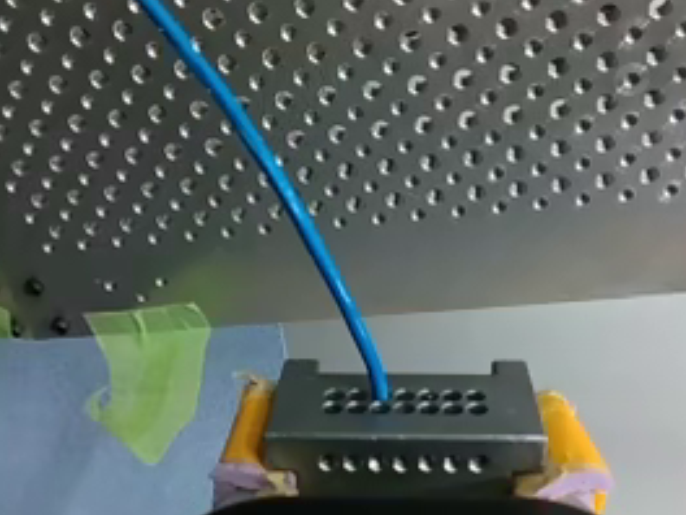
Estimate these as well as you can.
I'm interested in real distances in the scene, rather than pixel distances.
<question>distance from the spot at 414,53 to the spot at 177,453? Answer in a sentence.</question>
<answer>The vector from the spot at 414,53 to the spot at 177,453 has a length of 15.6 in.</answer>
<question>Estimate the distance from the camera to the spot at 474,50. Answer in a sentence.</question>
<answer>The depth of the spot at 474,50 is 12.6 in.</answer>
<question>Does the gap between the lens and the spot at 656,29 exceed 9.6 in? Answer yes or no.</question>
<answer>Yes.</answer>
